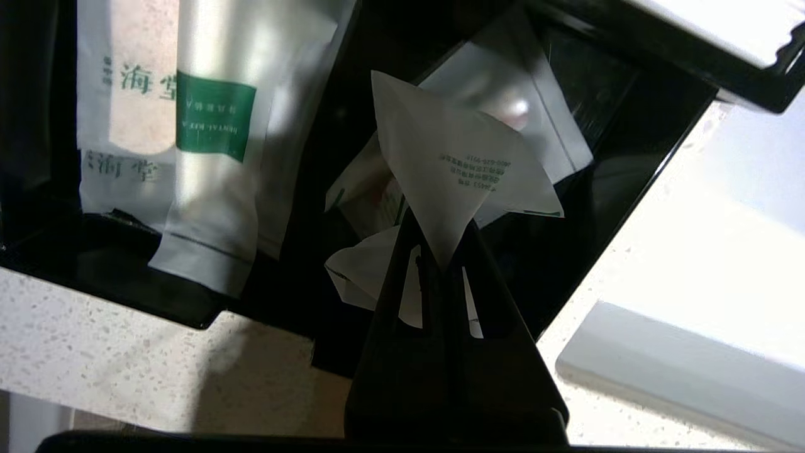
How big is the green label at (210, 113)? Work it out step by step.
True size ≈ 2.7 cm
Opposite edges: (203, 152), (217, 80)
Size in the image = √((217 − 203)² + (152 − 80)²) = 73 px
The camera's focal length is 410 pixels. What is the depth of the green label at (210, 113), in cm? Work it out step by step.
Depth = focal length × true size / size in the image = 410 × 2.7 / 73 = 15.2 cm
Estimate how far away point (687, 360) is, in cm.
31.7
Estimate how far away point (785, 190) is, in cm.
34.4
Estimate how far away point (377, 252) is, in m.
0.141
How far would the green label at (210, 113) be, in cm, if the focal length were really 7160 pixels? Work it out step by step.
Depth = focal length × true size / size in the image = 7160 × 2.7 / 73 = 264.8 cm
